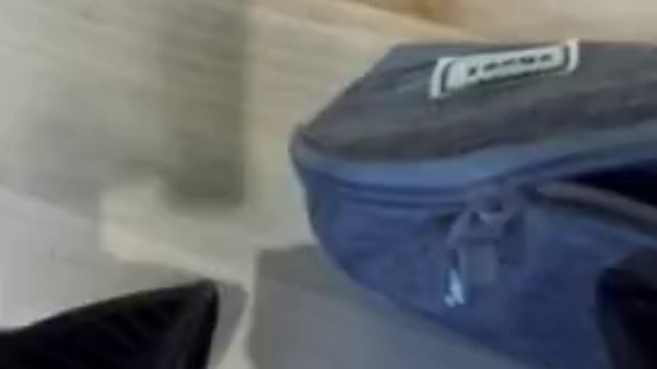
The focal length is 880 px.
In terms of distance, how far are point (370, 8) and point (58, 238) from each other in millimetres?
134

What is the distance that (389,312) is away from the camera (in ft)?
0.90

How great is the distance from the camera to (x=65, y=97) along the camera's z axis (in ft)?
1.01

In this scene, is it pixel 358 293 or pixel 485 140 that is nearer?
pixel 485 140

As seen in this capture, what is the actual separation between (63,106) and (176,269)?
69 millimetres

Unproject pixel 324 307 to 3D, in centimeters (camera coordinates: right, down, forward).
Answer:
(-0.1, 4.0, 28.0)

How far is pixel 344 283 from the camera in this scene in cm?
27.8

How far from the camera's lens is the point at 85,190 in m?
0.31

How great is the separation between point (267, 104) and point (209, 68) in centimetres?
2.3

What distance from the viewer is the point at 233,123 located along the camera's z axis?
0.948 feet

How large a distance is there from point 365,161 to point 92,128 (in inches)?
5.20

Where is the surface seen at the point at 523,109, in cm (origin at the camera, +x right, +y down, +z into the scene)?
(4.7, -1.8, 20.8)

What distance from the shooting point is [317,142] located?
0.729 feet

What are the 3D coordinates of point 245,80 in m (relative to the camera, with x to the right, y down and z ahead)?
(-0.026, -0.033, 0.287)

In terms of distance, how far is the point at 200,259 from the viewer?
0.29 m

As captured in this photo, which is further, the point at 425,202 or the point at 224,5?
the point at 224,5

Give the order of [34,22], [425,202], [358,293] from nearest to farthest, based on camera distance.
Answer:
[425,202], [358,293], [34,22]

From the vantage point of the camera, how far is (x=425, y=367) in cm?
27.0

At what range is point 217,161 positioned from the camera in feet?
0.95

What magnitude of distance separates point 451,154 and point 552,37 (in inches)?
2.98

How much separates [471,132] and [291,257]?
96 millimetres

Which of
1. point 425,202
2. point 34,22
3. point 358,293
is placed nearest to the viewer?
point 425,202
